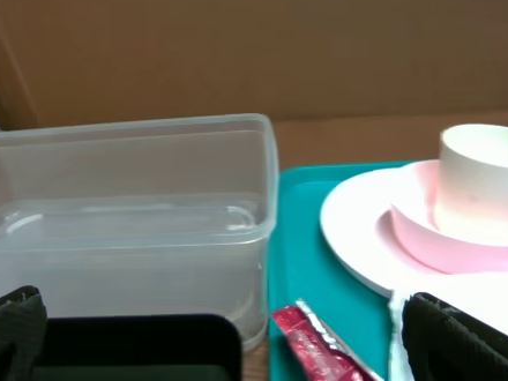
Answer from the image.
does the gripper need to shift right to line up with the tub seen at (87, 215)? no
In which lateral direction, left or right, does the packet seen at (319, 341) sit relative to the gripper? right
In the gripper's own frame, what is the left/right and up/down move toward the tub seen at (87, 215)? left by 16.0 cm, down by 15.9 cm
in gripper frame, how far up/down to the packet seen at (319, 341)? down by 12.4 cm
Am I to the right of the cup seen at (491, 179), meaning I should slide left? no
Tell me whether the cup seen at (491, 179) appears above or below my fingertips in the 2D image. above
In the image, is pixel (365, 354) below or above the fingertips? below
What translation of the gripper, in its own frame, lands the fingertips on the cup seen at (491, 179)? right by 19.3 cm, down by 5.0 cm, forward by 17.1 cm
